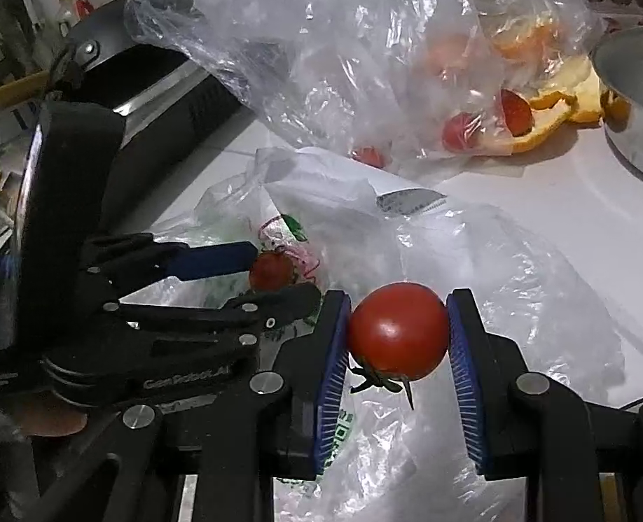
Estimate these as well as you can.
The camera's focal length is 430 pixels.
<question>Can you tell how far the larger red tomato at (398, 329) is from the camera?</question>
<answer>0.107 m.</answer>
<question>Please give distance of the pan at (115, 29) from the larger red tomato at (398, 329).</question>
<answer>Estimated: 0.514 m.</answer>
<question>point (44, 325) further than 0.05 m from cam</question>
<answer>Yes.</answer>
